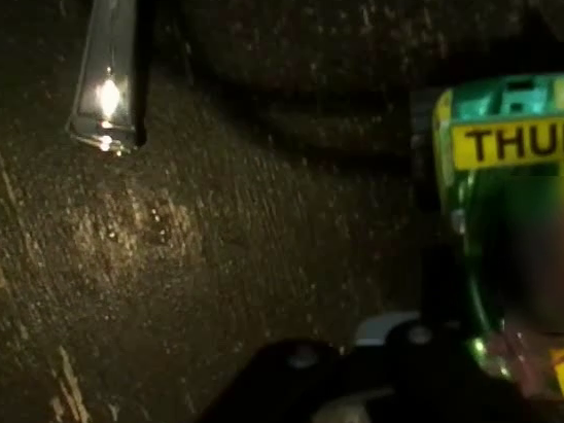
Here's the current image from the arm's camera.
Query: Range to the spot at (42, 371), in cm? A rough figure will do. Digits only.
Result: 23
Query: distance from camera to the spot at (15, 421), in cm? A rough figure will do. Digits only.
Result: 24
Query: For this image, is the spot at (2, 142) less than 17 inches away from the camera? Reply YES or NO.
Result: YES.
